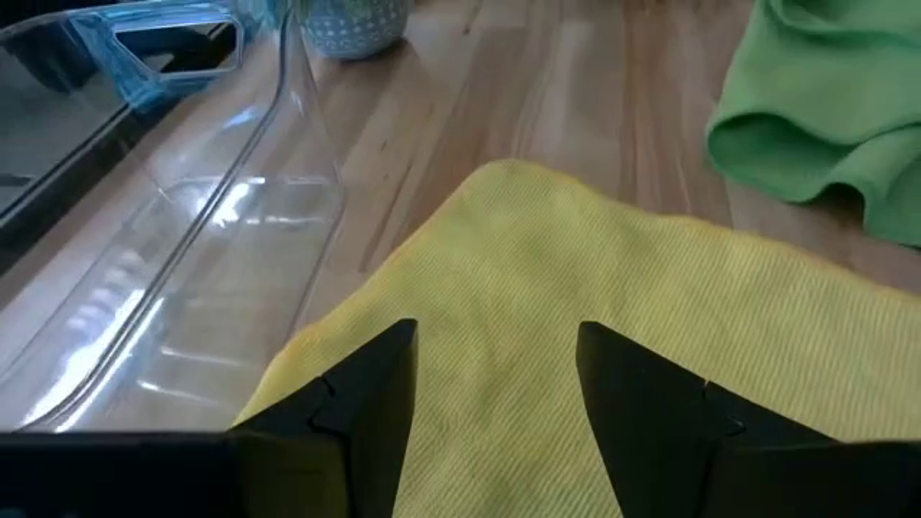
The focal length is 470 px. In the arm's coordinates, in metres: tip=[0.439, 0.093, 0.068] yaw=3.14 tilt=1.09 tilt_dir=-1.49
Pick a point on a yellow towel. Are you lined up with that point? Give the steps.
Yellow towel: pixel (605, 288)
Spot straight below the gripper: (527, 456)
Error right in the picture: about 0.040 m
Error up in the picture: about 0.068 m
Picture right, in the arm's axes = (cos(yaw), sin(yaw)) = (cos(3.14), sin(3.14)) = (-1.000, 0.002)
Picture up, in the arm's axes = (-sin(yaw), cos(yaw)) = (-0.002, -1.000)
Move = error right * picture right + error up * picture up = 0.040 * (-1.000, 0.002) + 0.068 * (-0.002, -1.000) = (-0.040, -0.068) m
Goal = tip + move = (0.439, 0.093) + (-0.040, -0.068) = (0.399, 0.025) m
Distance to move = sqrt((-0.040)^2 + (-0.068)^2) = 0.079 m
Lined up (within 0.02 m)? 0.079 >= 0.02, so no
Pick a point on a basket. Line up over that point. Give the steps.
Basket: pixel (216, 216)
Spot straight below the gripper: (527, 456)
Error right in the picture: about -0.170 m
Error up in the picture: about 0.146 m
Picture right, in the arm's axes = (cos(yaw), sin(yaw)) = (cos(3.14), sin(3.14)) = (-1.000, 0.002)
Picture up, in the arm's axes = (-sin(yaw), cos(yaw)) = (-0.002, -1.000)
Move = error right * picture right + error up * picture up = -0.170 * (-1.000, 0.002) + 0.146 * (-0.002, -1.000) = (0.170, -0.146) m
Goal = tip + move = (0.439, 0.093) + (0.170, -0.146) = (0.609, -0.053) m
Distance to move = sqrt(0.170^2 + (-0.146)^2) = 0.224 m
Lined up already (within 0.02 m)? 0.224 >= 0.02, so no
